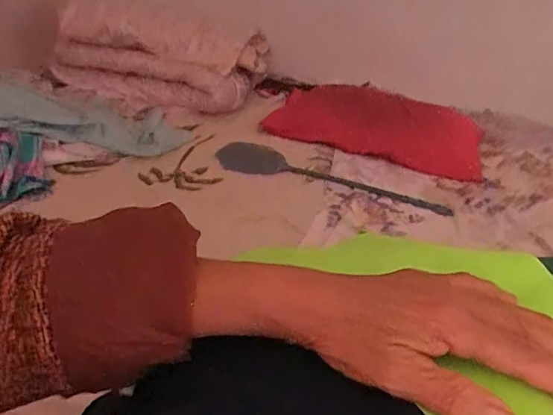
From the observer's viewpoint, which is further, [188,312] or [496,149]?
[496,149]

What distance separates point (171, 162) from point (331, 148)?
38.5 cm

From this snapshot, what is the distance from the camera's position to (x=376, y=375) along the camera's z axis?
9.89 inches

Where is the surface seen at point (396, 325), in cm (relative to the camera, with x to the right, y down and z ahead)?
(5.9, 5.7, 25.3)

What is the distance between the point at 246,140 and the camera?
1234 mm

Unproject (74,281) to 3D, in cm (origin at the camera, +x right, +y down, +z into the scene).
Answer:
(-11.0, 4.1, 28.5)

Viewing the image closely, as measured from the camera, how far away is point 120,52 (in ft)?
4.469

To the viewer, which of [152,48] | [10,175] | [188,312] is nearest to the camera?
[188,312]

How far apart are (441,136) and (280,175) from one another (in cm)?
43.1

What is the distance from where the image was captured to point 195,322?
282mm

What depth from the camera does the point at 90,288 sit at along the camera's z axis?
0.284 metres

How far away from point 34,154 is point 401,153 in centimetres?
80.8

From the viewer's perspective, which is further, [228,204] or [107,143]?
[107,143]

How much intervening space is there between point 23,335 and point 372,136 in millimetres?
1069

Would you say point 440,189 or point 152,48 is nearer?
point 440,189

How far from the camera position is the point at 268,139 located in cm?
125.3

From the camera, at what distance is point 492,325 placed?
26.1cm

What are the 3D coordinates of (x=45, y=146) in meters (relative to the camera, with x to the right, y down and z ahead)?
(-0.454, -0.120, 1.023)

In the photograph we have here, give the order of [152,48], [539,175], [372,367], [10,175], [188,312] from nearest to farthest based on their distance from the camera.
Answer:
[372,367]
[188,312]
[10,175]
[539,175]
[152,48]

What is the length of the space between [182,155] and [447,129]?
63.4 centimetres

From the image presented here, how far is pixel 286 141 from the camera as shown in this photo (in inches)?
51.03

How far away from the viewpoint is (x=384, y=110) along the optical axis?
1.274 metres

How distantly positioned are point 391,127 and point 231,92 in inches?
17.01
